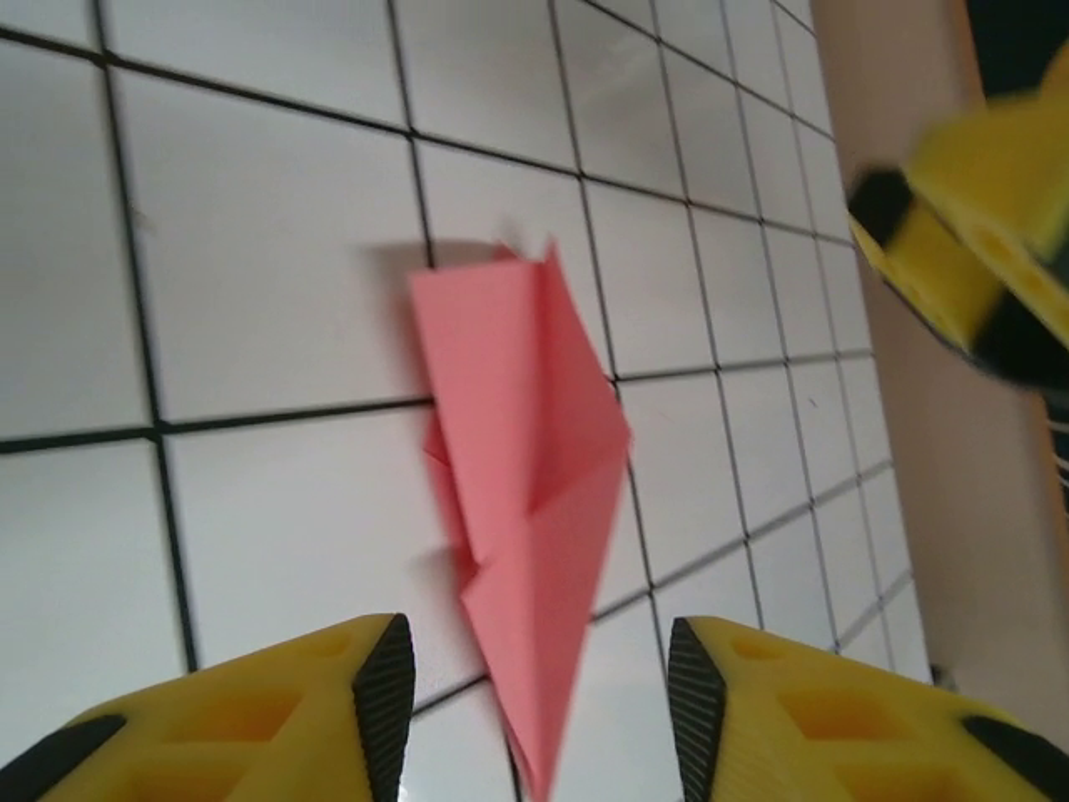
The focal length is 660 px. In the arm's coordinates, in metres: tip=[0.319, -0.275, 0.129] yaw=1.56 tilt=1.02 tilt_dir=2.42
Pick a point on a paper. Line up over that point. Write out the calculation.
Paper: pixel (528, 438)
Where the gripper would land: (212, 608)
Error right in the picture: about 0.111 m
Error up in the picture: about 0.060 m
Picture right, in the arm's axes = (cos(yaw), sin(yaw)) = (cos(1.56), sin(1.56)) = (0.011, 1.000)
Picture up, in the arm's axes = (-sin(yaw), cos(yaw)) = (-1.000, 0.011)
Move = error right * picture right + error up * picture up = 0.111 * (0.011, 1.000) + 0.060 * (-1.000, 0.011) = (-0.059, 0.112) m
New position = tip + move = (0.319, -0.275) + (-0.059, 0.112) = (0.260, -0.163) m
Distance to move = sqrt((-0.059)^2 + 0.112^2) = 0.127 m
Lined up before moving (within 0.02 m)? 0.127 >= 0.02, so no
